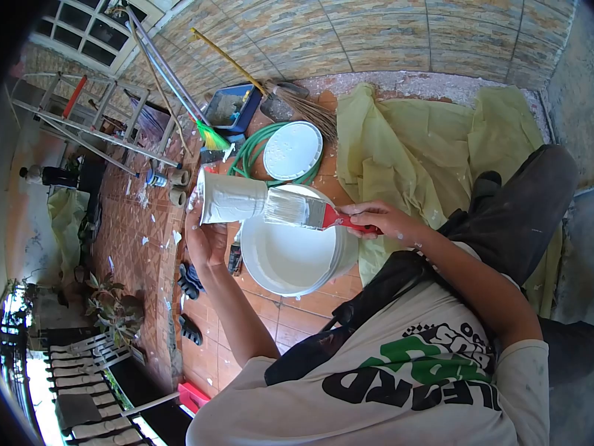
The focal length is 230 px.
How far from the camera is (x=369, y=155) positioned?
0.870 metres

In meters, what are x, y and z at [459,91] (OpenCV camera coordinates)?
(0.770, -0.660, 0.762)

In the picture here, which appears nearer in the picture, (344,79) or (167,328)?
(344,79)

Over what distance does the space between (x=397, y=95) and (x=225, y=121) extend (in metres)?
1.076

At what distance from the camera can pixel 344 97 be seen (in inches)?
39.06

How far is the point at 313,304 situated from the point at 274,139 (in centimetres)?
80.5

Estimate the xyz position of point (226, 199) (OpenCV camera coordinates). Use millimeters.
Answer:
(-102, -34, 316)

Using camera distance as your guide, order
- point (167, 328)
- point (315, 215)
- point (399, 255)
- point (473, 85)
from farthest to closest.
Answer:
point (167, 328), point (473, 85), point (399, 255), point (315, 215)

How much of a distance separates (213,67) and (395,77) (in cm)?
104.0

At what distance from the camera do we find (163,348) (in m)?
1.305

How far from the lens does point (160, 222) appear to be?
4.889 ft

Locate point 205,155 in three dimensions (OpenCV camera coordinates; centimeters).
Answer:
(-60.6, -44.2, 136.9)

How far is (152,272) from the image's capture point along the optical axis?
1473 millimetres

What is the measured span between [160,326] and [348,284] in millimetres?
1401

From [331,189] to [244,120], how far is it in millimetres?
686

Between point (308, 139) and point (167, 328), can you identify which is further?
point (167, 328)

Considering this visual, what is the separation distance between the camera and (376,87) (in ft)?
3.106

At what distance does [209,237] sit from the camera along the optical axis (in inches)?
15.22

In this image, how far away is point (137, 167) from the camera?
1971mm

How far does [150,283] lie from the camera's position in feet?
4.789

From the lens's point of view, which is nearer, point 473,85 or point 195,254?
point 195,254

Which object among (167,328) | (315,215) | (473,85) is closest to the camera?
(315,215)

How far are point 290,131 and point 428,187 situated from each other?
680mm
